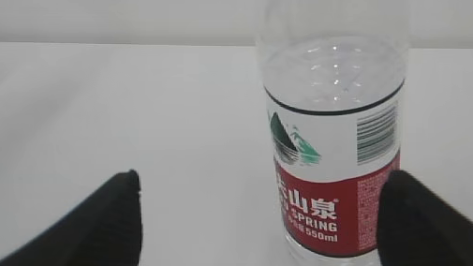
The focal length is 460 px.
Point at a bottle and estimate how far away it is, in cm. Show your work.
Position in the image: (332, 45)
Endpoints: (264, 84), (400, 90)
Span in the image = √((400 - 264)² + (90 - 84)²) = 136 px
Actual span ≈ 5.6 cm
Depth = focal length · actual span / span in the image = 460 · 5.6 / 136 = 18.9 cm
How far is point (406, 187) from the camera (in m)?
0.099
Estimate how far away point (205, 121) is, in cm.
39.6
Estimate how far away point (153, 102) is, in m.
0.430
